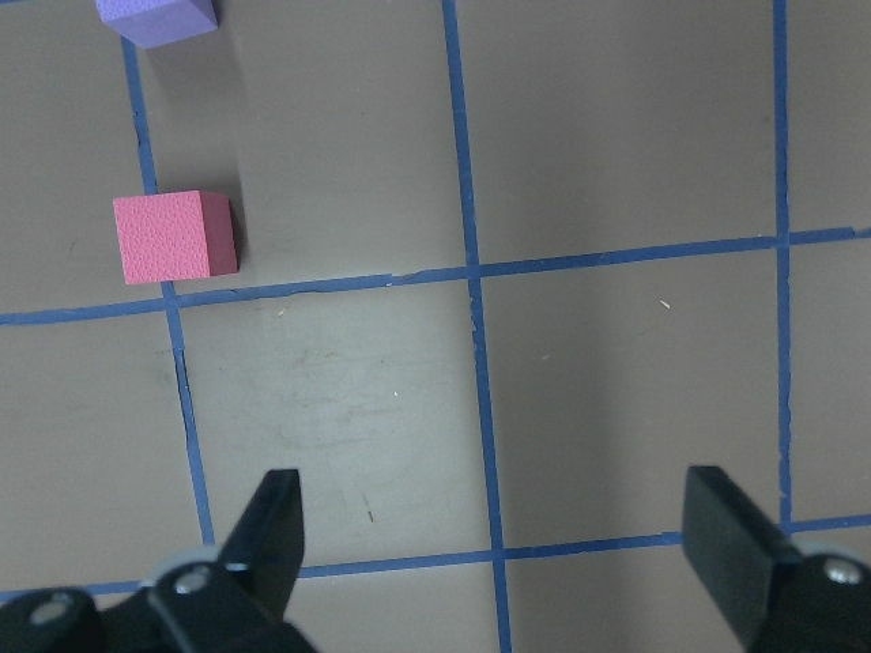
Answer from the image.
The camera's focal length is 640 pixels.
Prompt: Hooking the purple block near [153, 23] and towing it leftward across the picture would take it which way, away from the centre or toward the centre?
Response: away from the centre

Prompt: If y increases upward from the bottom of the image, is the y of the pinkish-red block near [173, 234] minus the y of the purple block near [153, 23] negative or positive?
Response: negative

